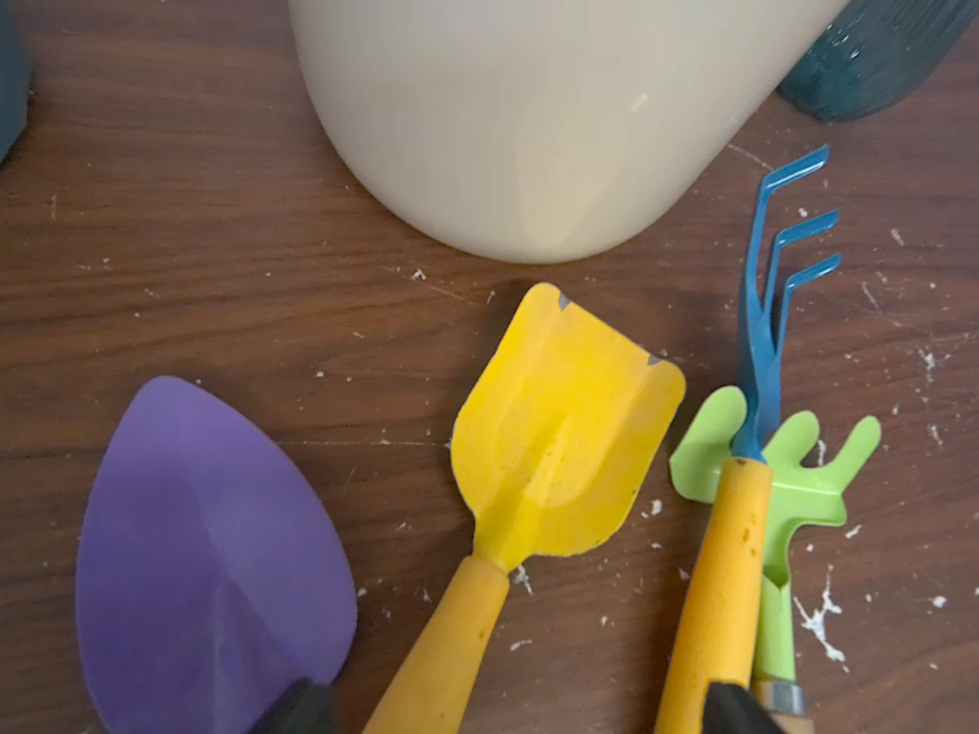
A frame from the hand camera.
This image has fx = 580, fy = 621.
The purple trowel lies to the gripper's left.
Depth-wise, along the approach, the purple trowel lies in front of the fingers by 64 millimeters.
